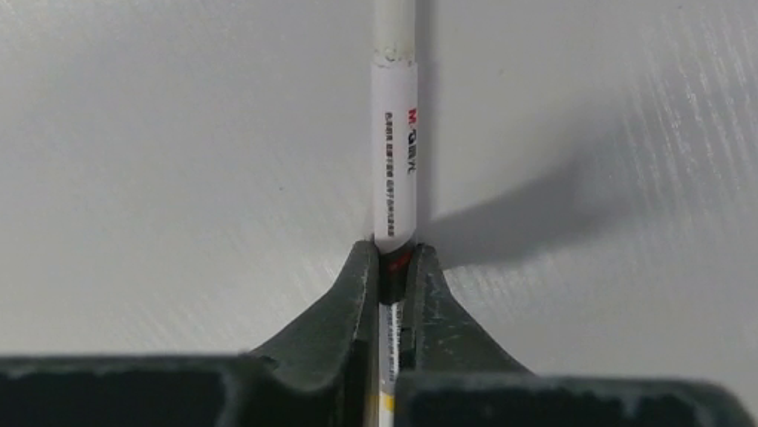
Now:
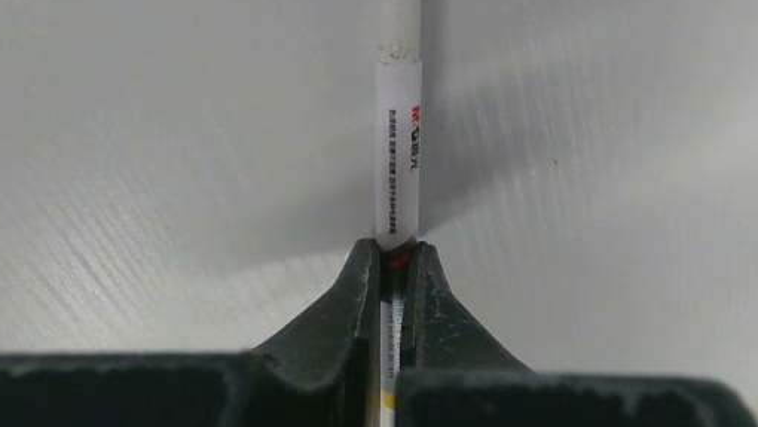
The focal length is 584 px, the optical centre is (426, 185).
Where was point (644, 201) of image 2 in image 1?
[530, 271]
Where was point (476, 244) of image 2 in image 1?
hidden
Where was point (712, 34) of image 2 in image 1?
[571, 76]
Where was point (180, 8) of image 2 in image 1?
[3, 98]
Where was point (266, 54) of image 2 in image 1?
[80, 132]
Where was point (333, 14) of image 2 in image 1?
[124, 93]
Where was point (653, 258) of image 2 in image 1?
[564, 334]
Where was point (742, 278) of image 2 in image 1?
[712, 369]
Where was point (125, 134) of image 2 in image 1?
out of view
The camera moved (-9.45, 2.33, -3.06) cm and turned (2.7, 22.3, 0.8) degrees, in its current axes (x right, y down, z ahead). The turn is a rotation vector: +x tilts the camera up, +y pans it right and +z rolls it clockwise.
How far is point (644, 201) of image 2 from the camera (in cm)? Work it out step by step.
In image 1: (530, 271)
Lens distortion: small
Corrected for the turn = (530, 271) rotated by (-2.7, -22.3, -0.8) degrees = (301, 301)
Parallax in x = 301 - 644 = -343 px
Pixels from centre = 301 - 426 = -125 px
Depth = (focal length · move right - pixels from centre · move ahead) / parallax = (584 · (-9.45) - (-125) · (-3.06)) / (-343) = (-5518.8 - 382.5) / (-343) = -5901.3 / (-343) = 17.2 cm
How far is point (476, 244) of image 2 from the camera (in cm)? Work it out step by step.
In image 1: hidden, so can't triangulate
Estimated depth ≈ 16.3 cm
